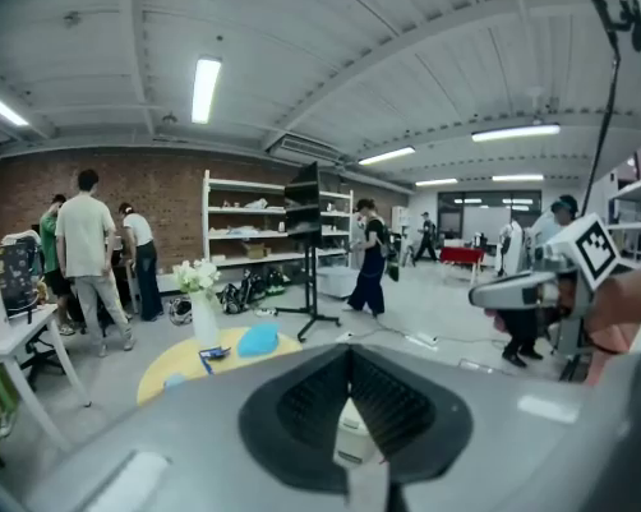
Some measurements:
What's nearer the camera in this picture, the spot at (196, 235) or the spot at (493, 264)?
the spot at (196, 235)

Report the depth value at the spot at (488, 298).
about 0.6 ft

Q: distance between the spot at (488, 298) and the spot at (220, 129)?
about 13.3 ft

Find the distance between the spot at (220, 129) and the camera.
about 9.5 ft

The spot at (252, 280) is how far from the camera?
about 9.5 ft

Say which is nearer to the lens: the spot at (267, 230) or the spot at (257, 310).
the spot at (257, 310)

